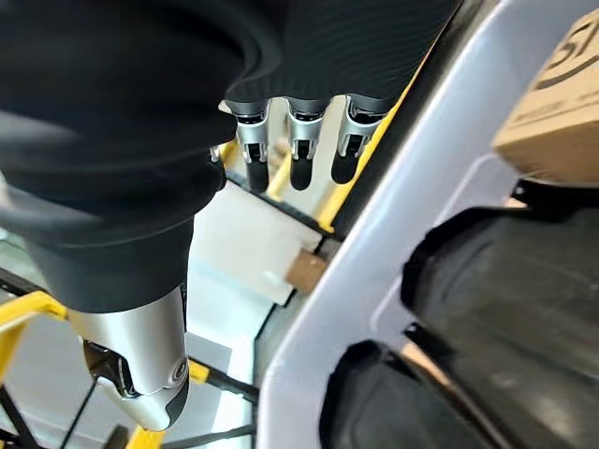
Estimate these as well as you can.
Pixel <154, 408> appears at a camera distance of 83 mm.
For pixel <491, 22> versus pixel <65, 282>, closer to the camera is pixel <65, 282>.
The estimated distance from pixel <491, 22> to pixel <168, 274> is 376 mm.
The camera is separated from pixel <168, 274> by 71 mm.
